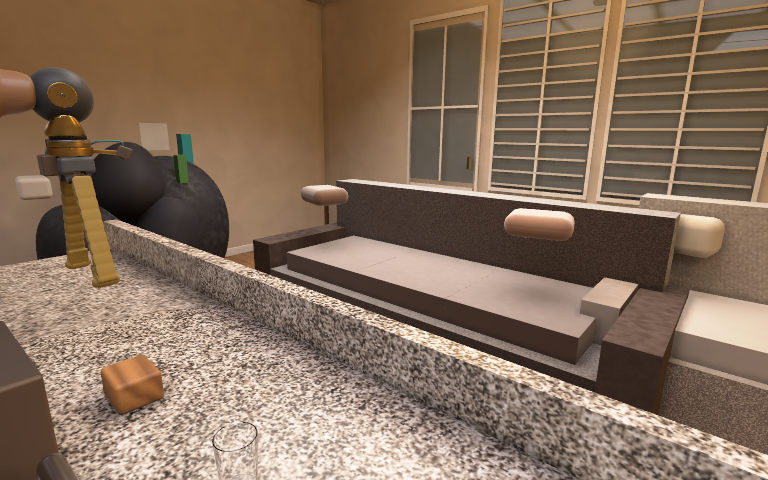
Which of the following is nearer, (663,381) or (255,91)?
(663,381)

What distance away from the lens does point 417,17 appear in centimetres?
455.8

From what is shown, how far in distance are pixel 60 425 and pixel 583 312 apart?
2159 mm

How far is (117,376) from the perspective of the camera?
2.562 feet

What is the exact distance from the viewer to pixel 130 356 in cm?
96.7

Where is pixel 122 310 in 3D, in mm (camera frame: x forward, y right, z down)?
(1214, -752, 203)

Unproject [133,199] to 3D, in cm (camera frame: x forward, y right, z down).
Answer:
(314.1, -186.4, -30.1)

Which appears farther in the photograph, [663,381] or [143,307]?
[663,381]

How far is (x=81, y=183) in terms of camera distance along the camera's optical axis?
2.442 feet

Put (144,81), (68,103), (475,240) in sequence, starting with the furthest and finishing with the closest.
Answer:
(144,81)
(475,240)
(68,103)

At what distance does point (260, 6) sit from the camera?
479.9 centimetres

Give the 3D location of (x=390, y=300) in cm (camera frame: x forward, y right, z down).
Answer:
(265.9, 4.1, 38.1)

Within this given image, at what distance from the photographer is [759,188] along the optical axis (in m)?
3.029

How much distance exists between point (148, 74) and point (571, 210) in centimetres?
395.6

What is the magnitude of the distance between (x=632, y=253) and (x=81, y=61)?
449.5cm

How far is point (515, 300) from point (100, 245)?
206.6 cm

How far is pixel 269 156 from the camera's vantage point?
5.214 m

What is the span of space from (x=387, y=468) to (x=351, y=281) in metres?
2.224

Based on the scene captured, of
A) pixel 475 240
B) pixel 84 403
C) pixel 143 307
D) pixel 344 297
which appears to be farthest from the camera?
pixel 475 240

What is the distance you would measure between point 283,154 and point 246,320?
14.761ft

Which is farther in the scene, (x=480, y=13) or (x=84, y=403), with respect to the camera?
(x=480, y=13)

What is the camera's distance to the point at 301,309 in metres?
1.011

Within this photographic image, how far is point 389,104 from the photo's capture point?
197.15 inches
